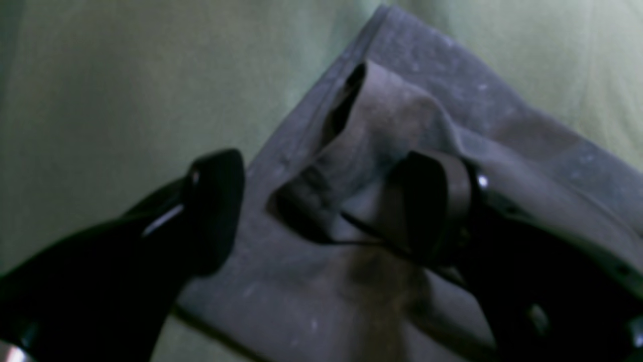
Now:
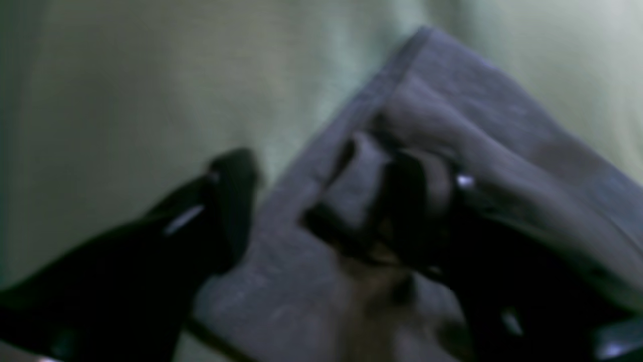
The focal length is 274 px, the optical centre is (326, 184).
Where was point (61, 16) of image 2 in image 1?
[52, 35]
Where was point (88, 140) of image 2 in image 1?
[80, 147]
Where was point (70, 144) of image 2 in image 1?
[63, 151]
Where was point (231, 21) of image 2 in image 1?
[208, 32]
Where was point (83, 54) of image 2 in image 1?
[73, 69]
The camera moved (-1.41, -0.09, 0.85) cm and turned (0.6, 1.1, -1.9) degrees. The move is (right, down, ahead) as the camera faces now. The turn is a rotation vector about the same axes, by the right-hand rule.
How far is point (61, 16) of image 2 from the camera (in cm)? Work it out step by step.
In image 1: (52, 35)
Lens distortion: too large to triangulate
Depth ~ 11.1 cm
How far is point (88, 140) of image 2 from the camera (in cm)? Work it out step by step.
In image 1: (80, 147)
Lens distortion: small
Without the rotation = (80, 147) rotated by (-0.6, -1.1, 1.9) degrees = (72, 141)
Parallax in x = 72 - 88 = -16 px
Pixels from centre = 72 - 326 = -254 px
Depth = (focal length * move right - pixels from centre * move ahead) / parallax = (274 * (-1.41) - (-254) * 0.85) / (-16) = (-386.34 - (-215.9)) / (-16) = -170.44 / (-16) = 10.7 cm
